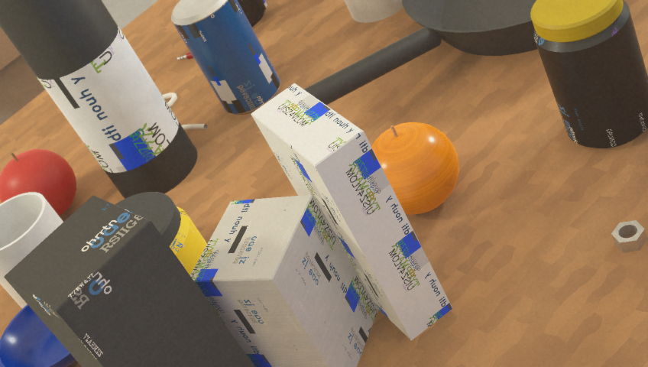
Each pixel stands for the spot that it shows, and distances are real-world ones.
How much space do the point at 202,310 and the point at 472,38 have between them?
395 millimetres

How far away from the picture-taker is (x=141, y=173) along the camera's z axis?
965 mm

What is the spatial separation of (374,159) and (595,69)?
0.20 meters

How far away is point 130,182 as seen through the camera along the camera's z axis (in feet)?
3.19

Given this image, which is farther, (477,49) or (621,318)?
(477,49)

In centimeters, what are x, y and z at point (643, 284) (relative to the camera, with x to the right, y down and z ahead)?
(20.9, 6.6, 65.6)

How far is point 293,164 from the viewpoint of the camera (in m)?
0.66

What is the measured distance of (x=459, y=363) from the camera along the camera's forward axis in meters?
0.67

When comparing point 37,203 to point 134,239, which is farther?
point 37,203

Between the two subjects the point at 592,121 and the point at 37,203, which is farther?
the point at 37,203

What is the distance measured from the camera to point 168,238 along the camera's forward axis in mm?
737

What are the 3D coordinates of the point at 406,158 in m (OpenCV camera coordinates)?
(0.062, -0.019, 0.758)

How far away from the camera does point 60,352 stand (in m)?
0.85

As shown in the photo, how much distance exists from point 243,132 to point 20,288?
43.2 centimetres

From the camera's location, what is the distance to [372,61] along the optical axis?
896 millimetres

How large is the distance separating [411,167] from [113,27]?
32.9cm

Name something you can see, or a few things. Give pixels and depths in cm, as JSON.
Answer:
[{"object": "can", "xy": [227, 53], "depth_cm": 98.3}]

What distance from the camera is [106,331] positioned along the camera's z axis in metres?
0.59
